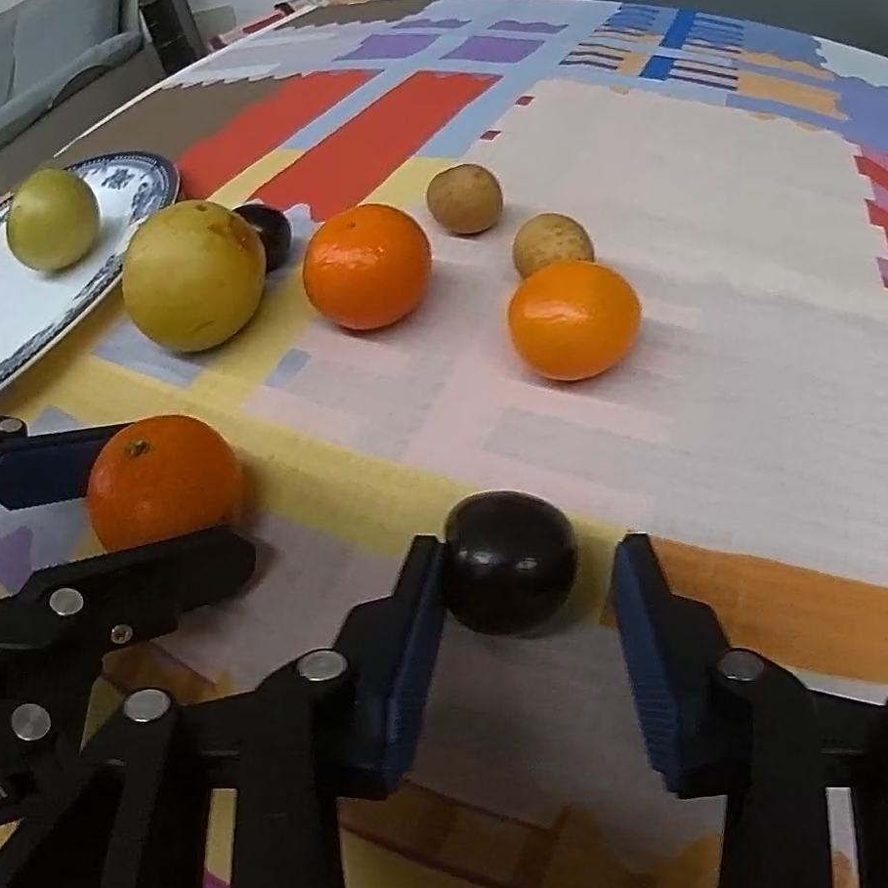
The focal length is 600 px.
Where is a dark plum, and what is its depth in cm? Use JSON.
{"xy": [512, 563], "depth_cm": 10.9}
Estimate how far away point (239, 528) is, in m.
0.137
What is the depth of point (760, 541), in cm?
13.4
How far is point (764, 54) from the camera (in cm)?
39.4
